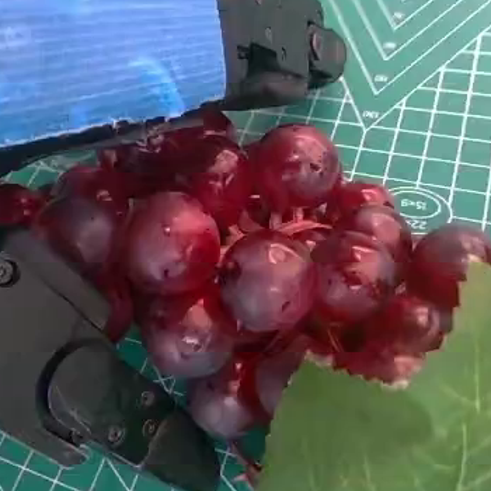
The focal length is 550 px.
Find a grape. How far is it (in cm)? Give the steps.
Position in the image: (251, 261)
Opposite edges: (267, 230), (267, 331)
Apparent span = 331 − 230 = 101 px
Physical span ≈ 2.0 cm
Depth = focal length × physical span ÷ apparent span = 550 × 2.0 ÷ 101 = 10.9 cm
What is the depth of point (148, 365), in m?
0.142
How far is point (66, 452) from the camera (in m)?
0.089
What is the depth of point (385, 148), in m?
0.169
